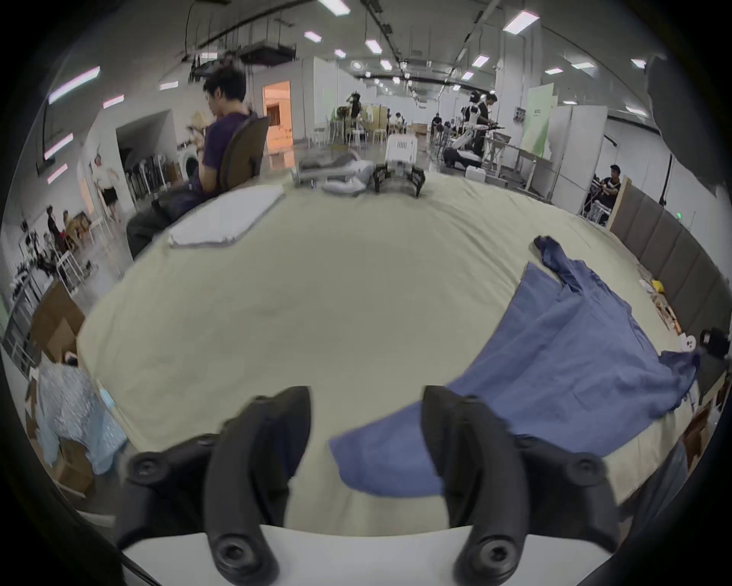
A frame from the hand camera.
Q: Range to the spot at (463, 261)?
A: ~386 mm
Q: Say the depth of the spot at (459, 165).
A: ~3050 mm
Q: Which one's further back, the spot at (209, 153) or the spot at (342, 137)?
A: the spot at (342, 137)
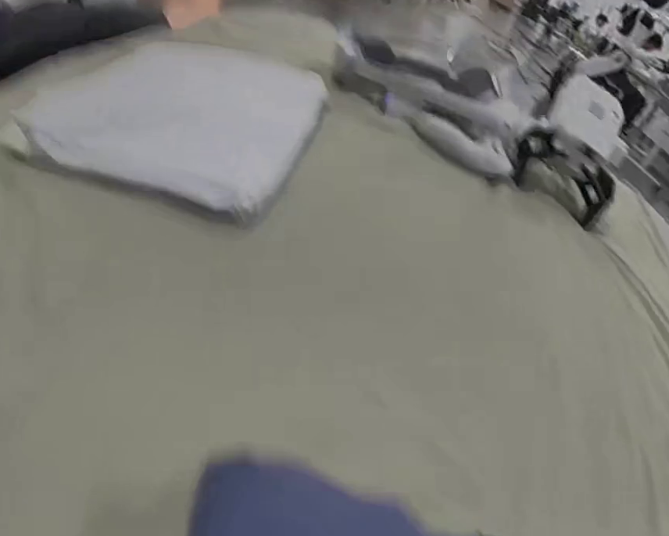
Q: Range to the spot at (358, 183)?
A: ~430 mm
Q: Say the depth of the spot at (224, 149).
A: ~376 mm
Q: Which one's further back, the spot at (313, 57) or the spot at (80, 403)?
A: the spot at (313, 57)
